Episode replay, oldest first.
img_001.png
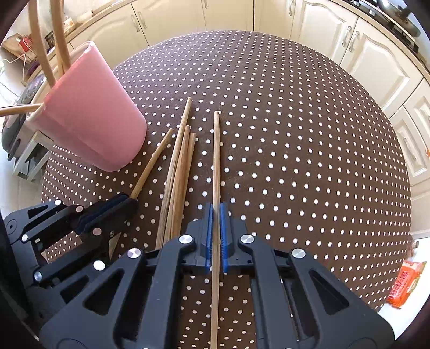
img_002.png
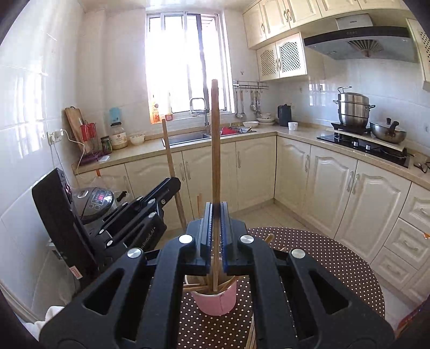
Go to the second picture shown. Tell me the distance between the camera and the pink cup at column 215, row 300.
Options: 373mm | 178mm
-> 178mm
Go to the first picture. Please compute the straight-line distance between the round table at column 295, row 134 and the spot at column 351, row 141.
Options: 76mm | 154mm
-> 76mm
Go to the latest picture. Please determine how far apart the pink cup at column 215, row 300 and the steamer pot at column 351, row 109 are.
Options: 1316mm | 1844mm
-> 1316mm
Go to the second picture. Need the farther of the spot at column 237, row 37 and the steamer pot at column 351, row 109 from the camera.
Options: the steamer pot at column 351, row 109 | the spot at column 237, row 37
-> the spot at column 237, row 37
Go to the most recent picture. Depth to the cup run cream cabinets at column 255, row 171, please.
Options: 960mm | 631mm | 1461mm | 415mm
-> 1461mm
